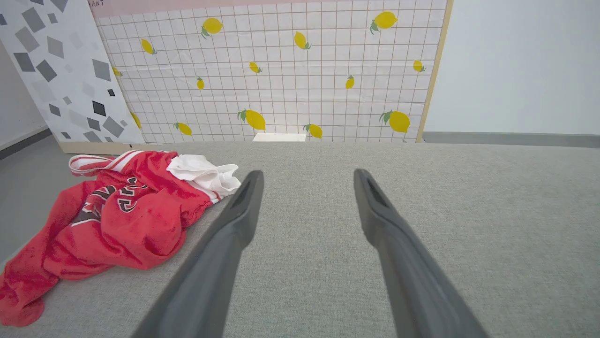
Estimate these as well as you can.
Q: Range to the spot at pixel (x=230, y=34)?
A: 80.8 cm
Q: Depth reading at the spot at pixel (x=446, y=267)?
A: 20.8 cm
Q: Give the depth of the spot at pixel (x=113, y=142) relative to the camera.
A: 114.6 cm
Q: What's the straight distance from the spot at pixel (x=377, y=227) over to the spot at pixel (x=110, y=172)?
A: 39.7 cm
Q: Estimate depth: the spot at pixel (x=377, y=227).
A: 7.9 cm
